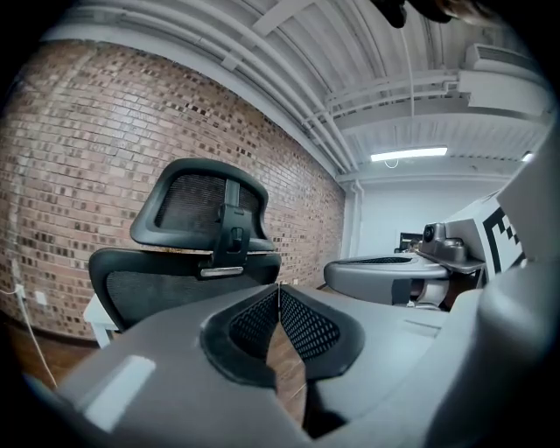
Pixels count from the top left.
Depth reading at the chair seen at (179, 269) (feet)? Approx. 0.7 feet
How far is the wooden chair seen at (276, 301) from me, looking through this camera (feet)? Wooden chair not visible
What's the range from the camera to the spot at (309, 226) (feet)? Approx. 6.5 feet
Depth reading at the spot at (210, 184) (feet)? Approx. 0.8 feet
